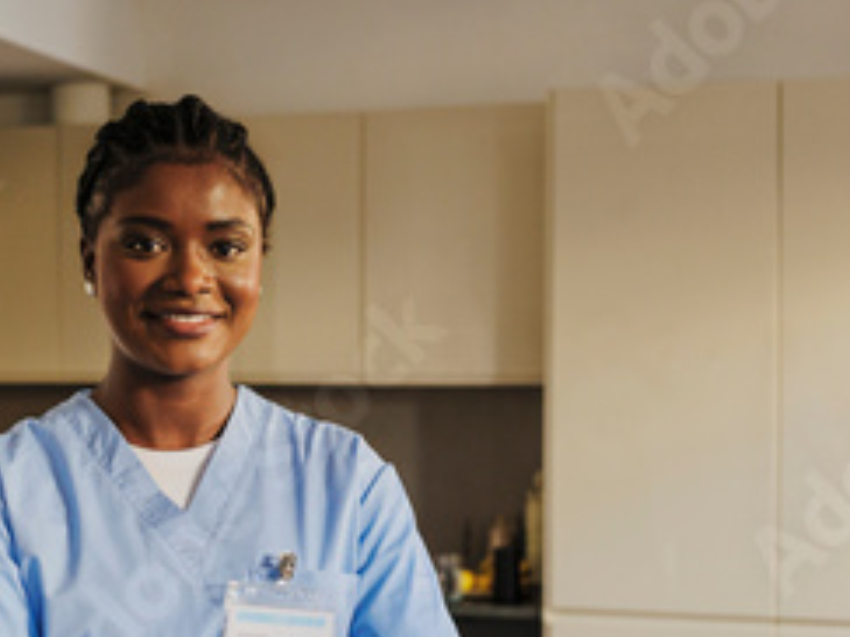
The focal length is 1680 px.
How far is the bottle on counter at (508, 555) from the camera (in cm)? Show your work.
Opposite edges: (506, 517), (506, 605)
Real span: about 25.8 cm
Apparent span = 605 - 517 = 88 px
Distance = focal length * real span / apparent span = 1680 * 25.8 / 88 = 492.5 cm
